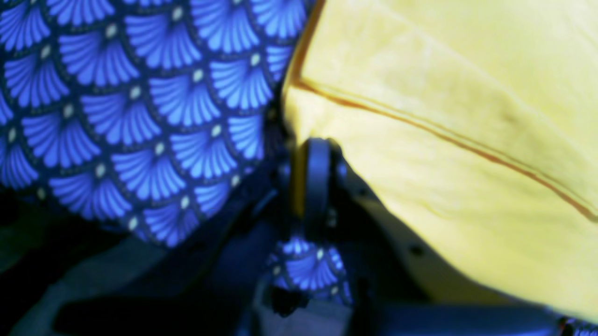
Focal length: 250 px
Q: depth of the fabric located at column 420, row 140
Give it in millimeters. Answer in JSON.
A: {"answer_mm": 141}
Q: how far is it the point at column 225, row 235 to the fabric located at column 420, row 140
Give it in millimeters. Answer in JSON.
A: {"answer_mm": 118}
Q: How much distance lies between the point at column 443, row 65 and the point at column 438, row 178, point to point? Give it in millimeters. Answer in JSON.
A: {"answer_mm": 62}
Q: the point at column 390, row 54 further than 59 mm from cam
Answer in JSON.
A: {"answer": true}
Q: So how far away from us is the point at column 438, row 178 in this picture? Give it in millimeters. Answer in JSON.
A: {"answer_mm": 145}
